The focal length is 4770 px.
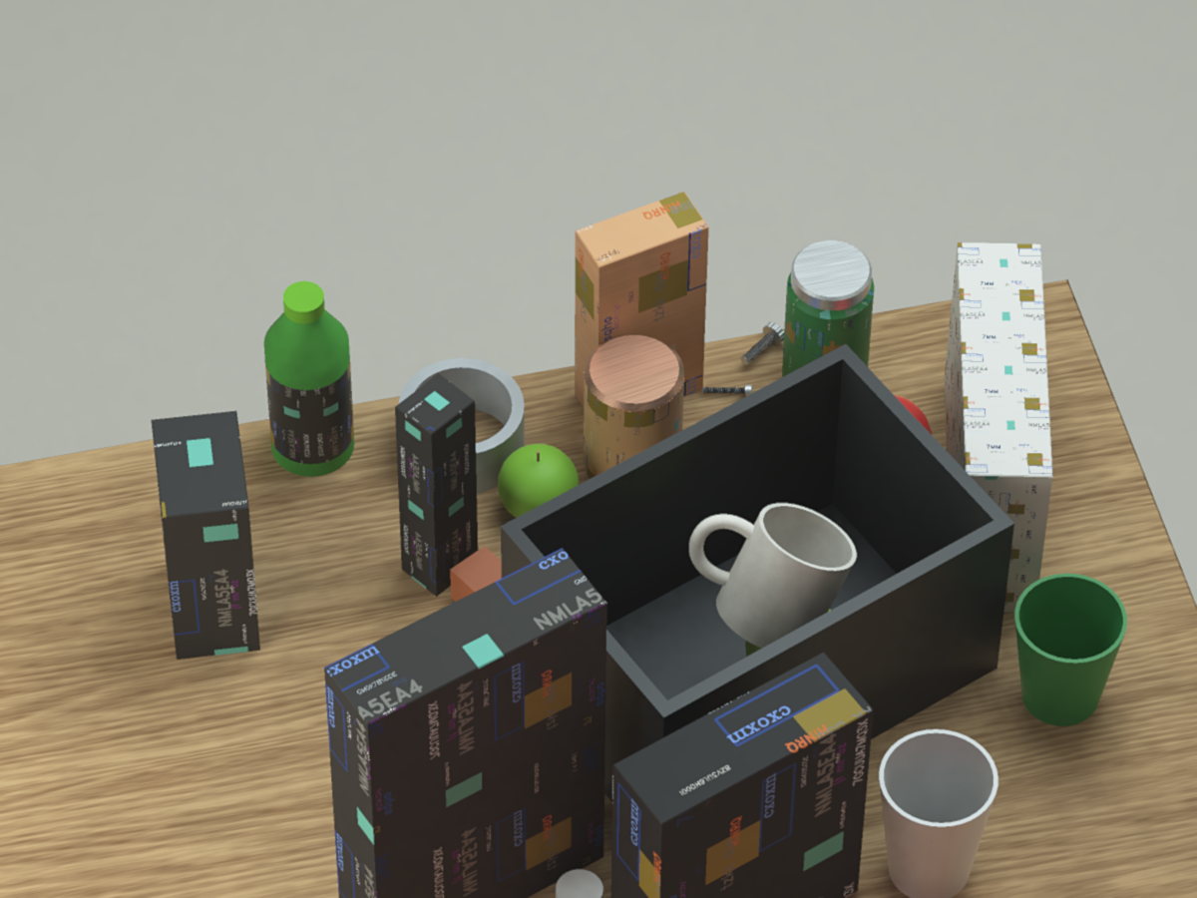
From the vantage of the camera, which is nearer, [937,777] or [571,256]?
[937,777]

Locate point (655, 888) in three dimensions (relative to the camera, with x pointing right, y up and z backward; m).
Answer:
(0.038, -0.294, -3.190)

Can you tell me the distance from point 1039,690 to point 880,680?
0.393 ft

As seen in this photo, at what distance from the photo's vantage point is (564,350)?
454.4cm

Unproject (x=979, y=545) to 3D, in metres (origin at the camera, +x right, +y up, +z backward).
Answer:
(0.266, -0.067, -3.337)

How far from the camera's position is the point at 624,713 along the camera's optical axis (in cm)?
329.8

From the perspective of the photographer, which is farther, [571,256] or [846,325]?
[571,256]

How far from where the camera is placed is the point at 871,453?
11.390 ft

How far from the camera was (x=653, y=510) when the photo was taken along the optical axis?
342.7 cm

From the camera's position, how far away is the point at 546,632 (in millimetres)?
3124

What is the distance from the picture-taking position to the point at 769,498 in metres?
3.511

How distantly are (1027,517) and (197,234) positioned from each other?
1.423 meters

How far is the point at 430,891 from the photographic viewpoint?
3.265 m

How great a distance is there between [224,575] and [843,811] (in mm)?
485

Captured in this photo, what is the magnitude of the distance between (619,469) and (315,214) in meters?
1.334

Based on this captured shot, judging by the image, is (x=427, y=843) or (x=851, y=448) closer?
(x=427, y=843)

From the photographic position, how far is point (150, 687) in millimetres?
3461
